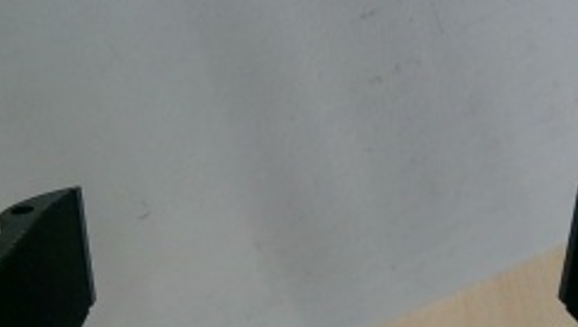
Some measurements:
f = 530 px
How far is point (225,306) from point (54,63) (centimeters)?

about 13.1 cm

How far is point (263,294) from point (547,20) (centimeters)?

about 17.8 cm

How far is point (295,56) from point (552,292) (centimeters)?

about 19.9 cm

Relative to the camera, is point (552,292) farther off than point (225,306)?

yes

